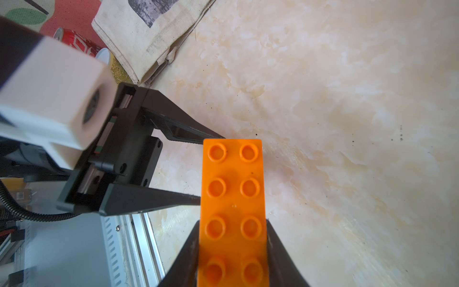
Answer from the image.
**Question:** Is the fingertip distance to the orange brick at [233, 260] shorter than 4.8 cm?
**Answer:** yep

